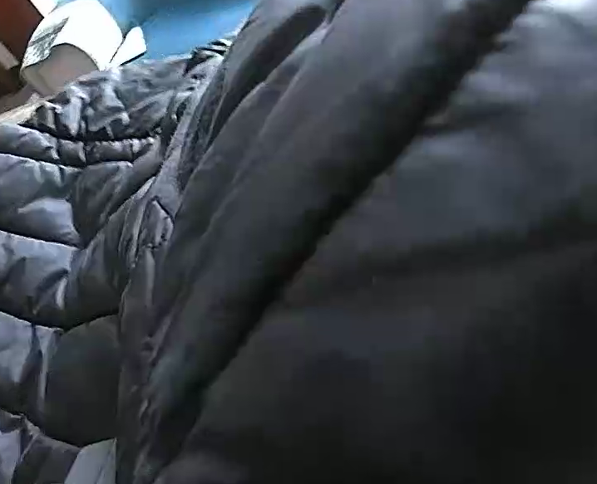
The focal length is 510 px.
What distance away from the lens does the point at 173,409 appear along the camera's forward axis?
6.7 centimetres

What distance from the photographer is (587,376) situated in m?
0.044

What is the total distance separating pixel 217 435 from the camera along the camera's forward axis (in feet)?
0.196

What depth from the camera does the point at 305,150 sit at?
6.2 cm

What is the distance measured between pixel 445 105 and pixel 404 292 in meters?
0.022

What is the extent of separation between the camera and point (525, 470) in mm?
45

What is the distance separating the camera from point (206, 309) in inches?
2.65

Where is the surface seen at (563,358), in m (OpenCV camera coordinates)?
(0.026, 0.011, 0.044)

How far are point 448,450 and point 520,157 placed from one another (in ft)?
0.100

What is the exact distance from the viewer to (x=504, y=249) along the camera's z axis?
0.156ft

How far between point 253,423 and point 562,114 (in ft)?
0.160

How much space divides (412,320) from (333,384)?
1.1 cm

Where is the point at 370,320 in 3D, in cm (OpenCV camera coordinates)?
(0.8, 0.8, 5.3)

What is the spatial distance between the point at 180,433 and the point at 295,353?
24 millimetres

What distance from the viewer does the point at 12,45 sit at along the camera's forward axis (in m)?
1.852

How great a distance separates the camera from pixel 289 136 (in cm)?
6.5

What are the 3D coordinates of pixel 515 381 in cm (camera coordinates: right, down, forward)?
(2.1, 1.3, 4.5)

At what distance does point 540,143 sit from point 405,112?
0.016m
